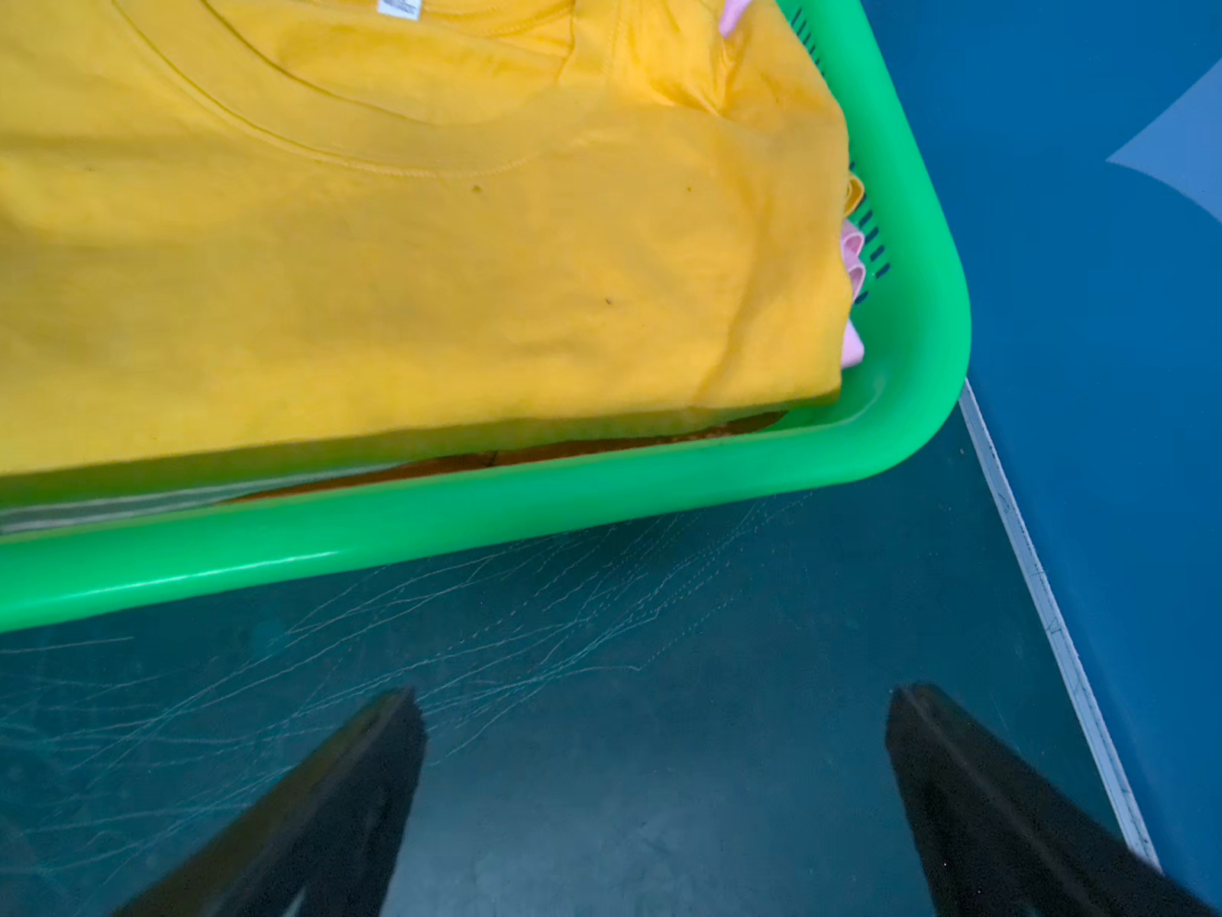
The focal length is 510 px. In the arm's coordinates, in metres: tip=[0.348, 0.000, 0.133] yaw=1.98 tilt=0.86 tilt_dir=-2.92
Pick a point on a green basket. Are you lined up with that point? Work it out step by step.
Green basket: at (44, 578)
Spot straight below the gripper: (583, 695)
Error right in the picture ~ -0.119 m
Error up in the picture ~ 0.025 m
Picture right, in the arm's axes = (cos(yaw), sin(yaw)) = (cos(1.98), sin(1.98)) = (-0.398, 0.917)
Picture up, in the arm's axes = (-sin(yaw), cos(yaw)) = (-0.917, -0.398)
Move = error right * picture right + error up * picture up = -0.119 * (-0.398, 0.917) + 0.025 * (-0.917, -0.398) = (0.024, -0.119) m
Target = tip + move = (0.348, 0.000) + (0.024, -0.119) = (0.372, -0.119) m
Distance to move = sqrt(0.024**2 + (-0.119)**2) = 0.121 m
Lined up (within 0.02 m)? 0.121 >= 0.02, so no
